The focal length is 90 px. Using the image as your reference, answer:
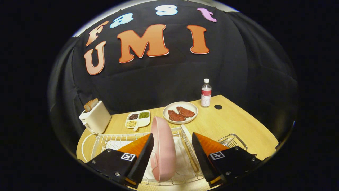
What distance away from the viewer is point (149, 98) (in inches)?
24.98

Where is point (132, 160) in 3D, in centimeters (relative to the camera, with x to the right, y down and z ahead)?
(-4.0, 7.0, 5.9)

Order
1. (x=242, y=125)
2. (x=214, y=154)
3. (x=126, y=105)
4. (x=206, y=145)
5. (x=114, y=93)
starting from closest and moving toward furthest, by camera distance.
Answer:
(x=214, y=154)
(x=206, y=145)
(x=242, y=125)
(x=114, y=93)
(x=126, y=105)

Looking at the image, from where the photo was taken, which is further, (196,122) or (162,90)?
(162,90)

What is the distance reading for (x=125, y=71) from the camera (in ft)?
1.699

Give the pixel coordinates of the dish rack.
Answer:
[183, 132]

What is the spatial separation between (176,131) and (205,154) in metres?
0.289

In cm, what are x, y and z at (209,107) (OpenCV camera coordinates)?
(23.6, 5.9, 50.7)

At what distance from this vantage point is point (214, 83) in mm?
647

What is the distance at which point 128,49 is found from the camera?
442 millimetres

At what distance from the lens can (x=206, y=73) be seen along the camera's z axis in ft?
1.963

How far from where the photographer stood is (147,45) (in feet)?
1.474

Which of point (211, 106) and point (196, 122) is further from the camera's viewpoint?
point (211, 106)

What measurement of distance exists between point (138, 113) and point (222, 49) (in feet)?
2.780

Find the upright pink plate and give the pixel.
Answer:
(163,148)

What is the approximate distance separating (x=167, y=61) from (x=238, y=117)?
58.5cm

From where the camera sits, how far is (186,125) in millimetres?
396

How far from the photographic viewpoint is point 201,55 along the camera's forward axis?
1.744 ft

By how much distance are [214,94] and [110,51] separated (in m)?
0.943
